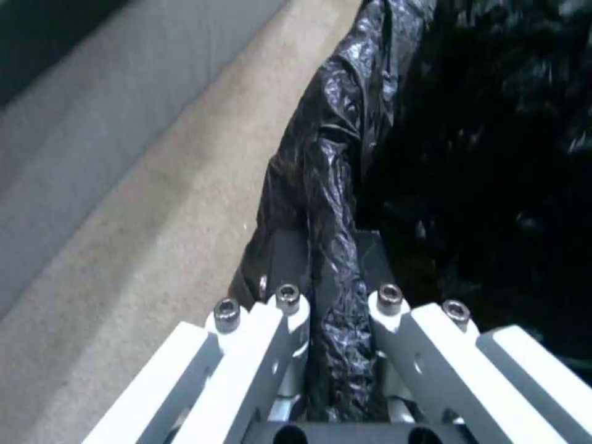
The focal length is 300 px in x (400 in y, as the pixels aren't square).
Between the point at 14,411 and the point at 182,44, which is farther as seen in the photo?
the point at 182,44

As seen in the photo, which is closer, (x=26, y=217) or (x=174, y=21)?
(x=26, y=217)

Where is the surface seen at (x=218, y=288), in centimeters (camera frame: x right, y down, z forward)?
(-10.5, 6.5, 39.5)

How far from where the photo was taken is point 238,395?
65 millimetres

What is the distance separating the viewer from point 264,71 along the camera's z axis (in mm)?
606

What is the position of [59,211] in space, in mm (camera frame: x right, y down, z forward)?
(-276, -10, 343)

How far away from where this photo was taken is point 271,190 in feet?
0.438

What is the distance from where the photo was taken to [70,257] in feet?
1.265

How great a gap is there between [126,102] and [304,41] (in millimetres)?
409

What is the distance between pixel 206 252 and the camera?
16.53 inches

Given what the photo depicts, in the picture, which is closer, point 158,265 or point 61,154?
point 61,154

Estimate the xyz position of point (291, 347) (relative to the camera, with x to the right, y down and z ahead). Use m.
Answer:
(-0.002, 0.028, 0.090)

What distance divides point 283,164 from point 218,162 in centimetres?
38.7

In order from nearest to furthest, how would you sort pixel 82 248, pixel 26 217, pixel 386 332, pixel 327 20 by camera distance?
1. pixel 386 332
2. pixel 26 217
3. pixel 82 248
4. pixel 327 20

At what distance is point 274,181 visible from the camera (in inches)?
5.25

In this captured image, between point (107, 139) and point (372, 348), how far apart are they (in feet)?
1.305

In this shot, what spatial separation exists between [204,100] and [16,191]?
0.310 m

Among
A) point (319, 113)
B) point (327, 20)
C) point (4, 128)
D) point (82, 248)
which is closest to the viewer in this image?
point (319, 113)

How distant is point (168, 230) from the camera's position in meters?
0.429

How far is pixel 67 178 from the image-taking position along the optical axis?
1.105ft

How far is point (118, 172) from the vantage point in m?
0.414

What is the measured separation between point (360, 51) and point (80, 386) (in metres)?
0.392

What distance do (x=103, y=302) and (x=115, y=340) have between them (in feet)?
0.137
